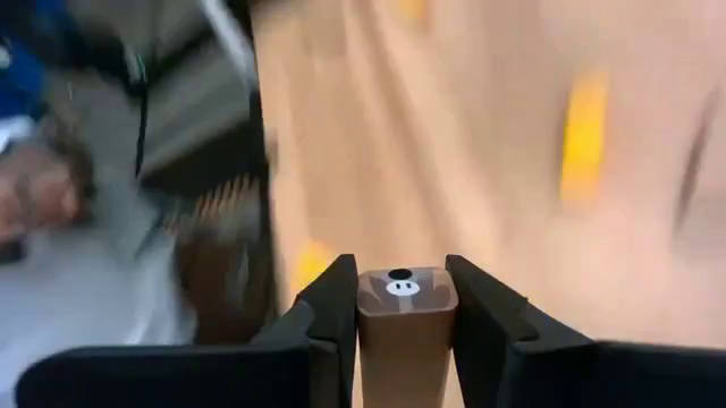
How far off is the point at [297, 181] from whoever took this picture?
Close to 41.3 centimeters.
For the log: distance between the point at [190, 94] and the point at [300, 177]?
The distance is about 31.5 centimeters.
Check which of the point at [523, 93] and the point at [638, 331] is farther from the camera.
The point at [523, 93] is further.
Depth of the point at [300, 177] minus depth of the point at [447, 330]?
33.3 centimeters behind.
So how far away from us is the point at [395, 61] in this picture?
About 40.3 centimeters.
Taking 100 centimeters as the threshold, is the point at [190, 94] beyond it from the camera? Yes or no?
No
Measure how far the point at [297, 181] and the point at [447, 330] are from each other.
I'd say 35.0 centimeters.
